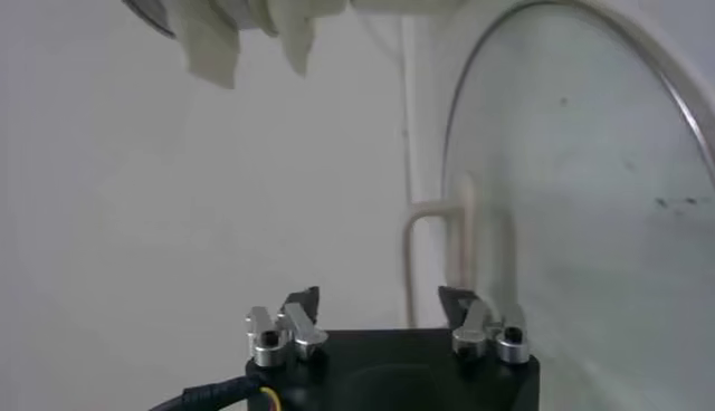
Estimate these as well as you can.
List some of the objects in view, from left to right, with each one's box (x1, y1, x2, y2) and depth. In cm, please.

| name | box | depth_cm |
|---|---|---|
| round metal object | [442, 0, 715, 191] | 10.8 |
| round glass lid | [444, 3, 715, 411] | 15.1 |

